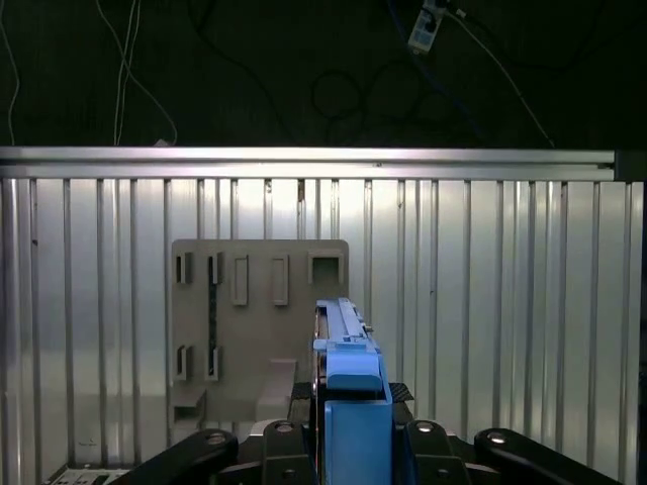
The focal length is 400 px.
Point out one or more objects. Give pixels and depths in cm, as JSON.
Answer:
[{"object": "grey fixture", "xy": [253, 323], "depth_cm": 47.2}, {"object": "disk", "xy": [350, 348], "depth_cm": 14.2}]

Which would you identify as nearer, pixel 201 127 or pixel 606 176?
pixel 606 176

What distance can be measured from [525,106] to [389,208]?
3.630 ft

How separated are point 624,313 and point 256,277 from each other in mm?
453

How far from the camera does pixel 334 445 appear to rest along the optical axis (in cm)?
12.2

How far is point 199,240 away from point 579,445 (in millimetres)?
529

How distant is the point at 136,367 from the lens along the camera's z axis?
487 millimetres

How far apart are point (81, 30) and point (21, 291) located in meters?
1.194

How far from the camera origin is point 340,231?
48.1cm

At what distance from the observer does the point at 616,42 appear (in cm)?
131.5

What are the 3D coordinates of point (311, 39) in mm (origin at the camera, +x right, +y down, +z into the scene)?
(-30, -674, 1297)

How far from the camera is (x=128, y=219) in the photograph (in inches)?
18.76

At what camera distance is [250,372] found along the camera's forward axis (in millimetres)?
475

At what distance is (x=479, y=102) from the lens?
1.313 metres

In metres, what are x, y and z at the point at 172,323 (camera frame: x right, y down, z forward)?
(-0.175, 0.091, 0.472)

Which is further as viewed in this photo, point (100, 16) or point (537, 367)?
point (100, 16)

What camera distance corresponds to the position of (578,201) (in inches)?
19.12

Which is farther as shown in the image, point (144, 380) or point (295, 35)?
point (295, 35)
